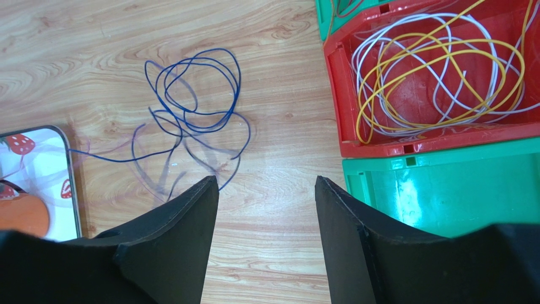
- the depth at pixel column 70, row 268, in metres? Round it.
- About 0.04 m
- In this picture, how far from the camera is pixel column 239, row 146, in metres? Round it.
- About 0.35 m
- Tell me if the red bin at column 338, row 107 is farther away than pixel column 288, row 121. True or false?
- False
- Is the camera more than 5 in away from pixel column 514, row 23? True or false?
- True
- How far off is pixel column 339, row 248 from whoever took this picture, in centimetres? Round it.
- About 10 cm
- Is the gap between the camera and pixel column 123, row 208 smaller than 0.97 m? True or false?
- True
